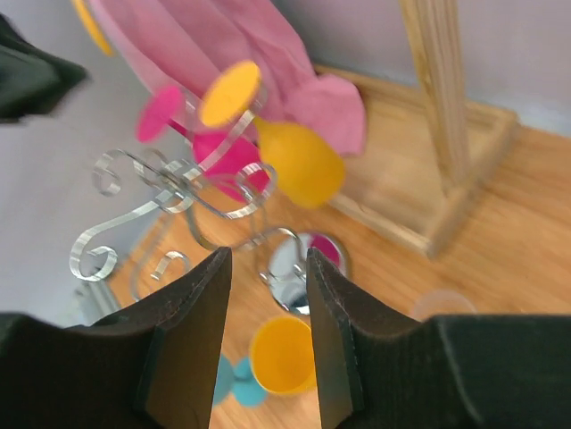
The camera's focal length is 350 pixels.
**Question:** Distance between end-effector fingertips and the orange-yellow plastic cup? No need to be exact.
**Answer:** 30 cm

